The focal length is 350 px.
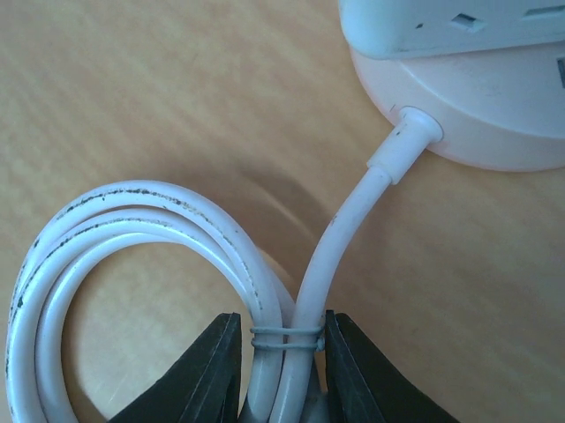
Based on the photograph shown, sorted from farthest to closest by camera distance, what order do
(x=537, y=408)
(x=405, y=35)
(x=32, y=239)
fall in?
(x=32, y=239), (x=537, y=408), (x=405, y=35)

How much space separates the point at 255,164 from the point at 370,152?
0.037 meters

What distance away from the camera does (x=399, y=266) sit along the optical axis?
0.105m

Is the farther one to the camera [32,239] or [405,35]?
[32,239]

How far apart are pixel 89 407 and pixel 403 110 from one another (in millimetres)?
133

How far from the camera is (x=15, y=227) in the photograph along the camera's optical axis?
4.85 inches

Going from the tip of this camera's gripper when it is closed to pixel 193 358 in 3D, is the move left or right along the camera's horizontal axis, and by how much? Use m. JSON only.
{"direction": "left", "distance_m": 0.017}

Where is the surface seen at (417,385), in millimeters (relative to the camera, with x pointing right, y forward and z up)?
(40, 100, -51)

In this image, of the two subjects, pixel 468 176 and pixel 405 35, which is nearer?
pixel 405 35

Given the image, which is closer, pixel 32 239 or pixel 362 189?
pixel 362 189

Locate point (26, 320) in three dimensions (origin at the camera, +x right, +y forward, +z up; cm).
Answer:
(-7.9, 10.7, -3.5)

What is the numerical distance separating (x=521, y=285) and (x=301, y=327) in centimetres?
6.7

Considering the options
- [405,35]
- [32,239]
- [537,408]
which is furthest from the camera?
[32,239]

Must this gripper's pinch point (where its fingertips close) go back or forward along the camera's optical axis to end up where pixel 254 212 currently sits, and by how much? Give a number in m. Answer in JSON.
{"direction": "forward", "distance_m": 0.018}

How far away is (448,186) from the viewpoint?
107 millimetres

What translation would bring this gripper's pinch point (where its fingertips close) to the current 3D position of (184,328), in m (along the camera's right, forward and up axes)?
(-0.031, 0.015, -0.004)

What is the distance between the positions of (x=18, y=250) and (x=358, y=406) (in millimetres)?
125

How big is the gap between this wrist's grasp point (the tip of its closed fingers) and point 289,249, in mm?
26

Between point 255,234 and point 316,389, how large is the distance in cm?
4.8

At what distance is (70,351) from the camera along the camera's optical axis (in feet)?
0.375

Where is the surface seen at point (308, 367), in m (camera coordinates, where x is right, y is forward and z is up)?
(0.007, 0.083, -0.038)

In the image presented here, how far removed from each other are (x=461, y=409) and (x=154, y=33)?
0.160m

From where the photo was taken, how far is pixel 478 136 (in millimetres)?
89

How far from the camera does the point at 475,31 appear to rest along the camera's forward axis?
0.233ft

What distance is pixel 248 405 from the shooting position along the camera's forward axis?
0.265ft

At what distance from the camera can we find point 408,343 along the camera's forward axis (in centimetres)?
10.2

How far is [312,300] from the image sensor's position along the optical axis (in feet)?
0.283
